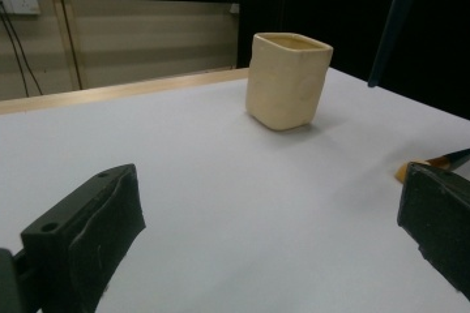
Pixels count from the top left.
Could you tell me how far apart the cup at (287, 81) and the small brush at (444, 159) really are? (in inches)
8.4
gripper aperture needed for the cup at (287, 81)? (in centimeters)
9.6
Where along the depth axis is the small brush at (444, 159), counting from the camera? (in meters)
0.341
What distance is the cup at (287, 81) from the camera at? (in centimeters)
33.4
